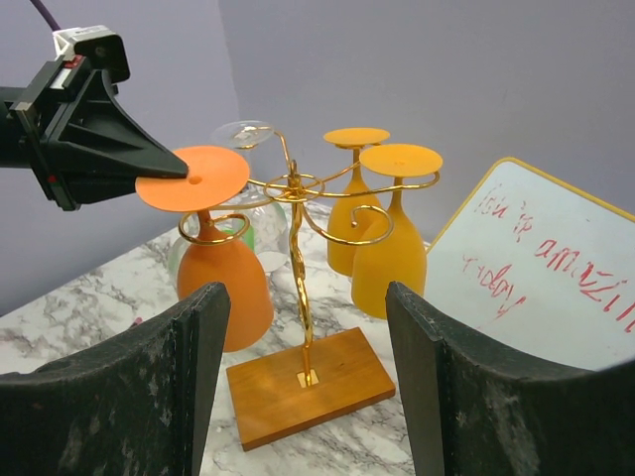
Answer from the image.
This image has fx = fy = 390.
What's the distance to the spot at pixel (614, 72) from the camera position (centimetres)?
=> approx. 50.5 centimetres
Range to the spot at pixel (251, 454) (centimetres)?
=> approx. 47.7 centimetres
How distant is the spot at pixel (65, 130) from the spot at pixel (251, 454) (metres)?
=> approx. 0.415 metres
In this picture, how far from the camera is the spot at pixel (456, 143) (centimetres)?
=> approx. 68.9 centimetres
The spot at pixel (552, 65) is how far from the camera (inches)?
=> approx. 21.4 inches
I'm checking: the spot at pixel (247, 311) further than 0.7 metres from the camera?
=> no
